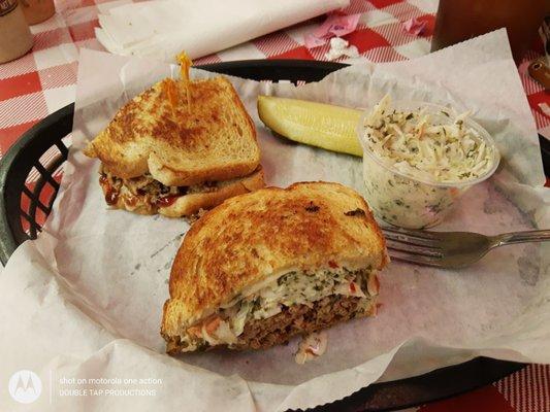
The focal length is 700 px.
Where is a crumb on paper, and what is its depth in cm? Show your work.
Location: (311, 347)
Opposite edges: (296, 362), (325, 333)
Apparent size = √((325 − 296)² + (362 − 333)²) = 41 px
Real size ≈ 2.0 cm
Distance = focal length × real size / apparent size = 700 × 2.0 / 41 = 34.1 cm
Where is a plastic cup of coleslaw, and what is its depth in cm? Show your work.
Location: (421, 185)
Opposite edges: (365, 197), (492, 139)
Apparent size = √((492 − 365)² + (197 − 139)²) = 140 px
Real size ≈ 7.5 cm
Distance = focal length × real size / apparent size = 700 × 7.5 / 140 = 37.5 cm
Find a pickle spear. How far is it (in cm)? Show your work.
Location: (312, 123)
Opposite edges: (258, 107), (356, 136)
Apparent size = √((356 − 258)² + (136 − 107)²) = 102 px
Real size ≈ 6.3 cm
Distance = focal length × real size / apparent size = 700 × 6.3 / 102 = 43.2 cm
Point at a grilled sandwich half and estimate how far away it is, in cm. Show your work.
Location: (272, 269)
Opposite edges: (163, 314), (376, 226)
Apparent size = √((376 − 163)² + (314 − 226)²) = 230 px
Real size ≈ 11.0 cm
Distance = focal length × real size / apparent size = 700 × 11.0 / 230 = 33.5 cm
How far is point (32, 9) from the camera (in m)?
0.559
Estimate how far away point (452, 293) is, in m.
0.364
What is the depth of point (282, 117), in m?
0.433
